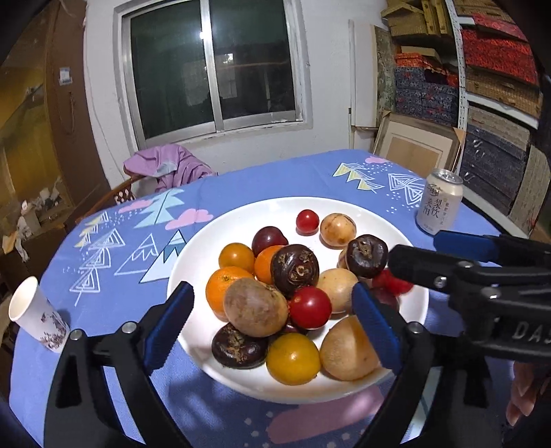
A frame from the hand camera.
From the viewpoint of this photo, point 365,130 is 1.276 metres away.
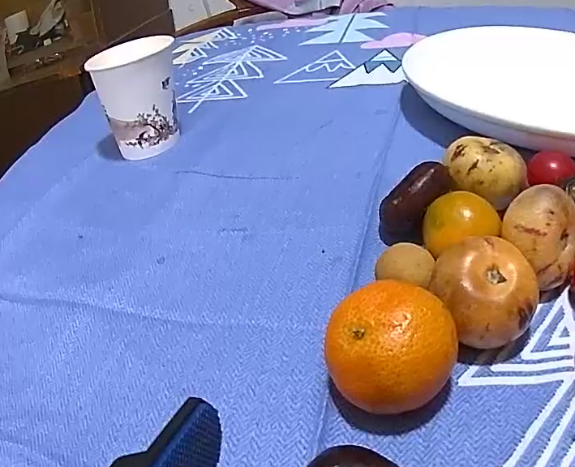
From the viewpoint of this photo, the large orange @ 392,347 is 0.151 metres away.
